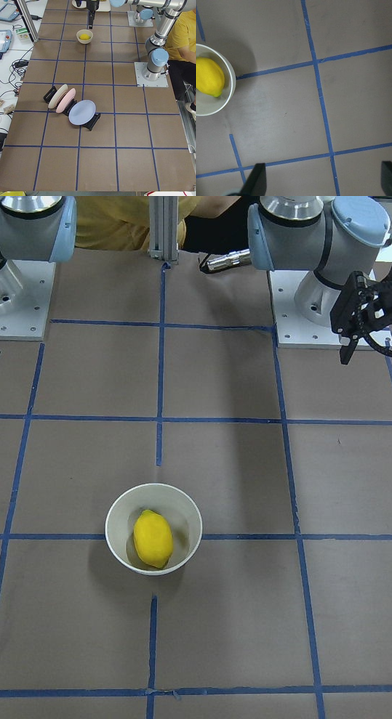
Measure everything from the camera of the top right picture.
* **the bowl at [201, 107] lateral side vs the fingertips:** left
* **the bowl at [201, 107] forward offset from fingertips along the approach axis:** 10.6 inches
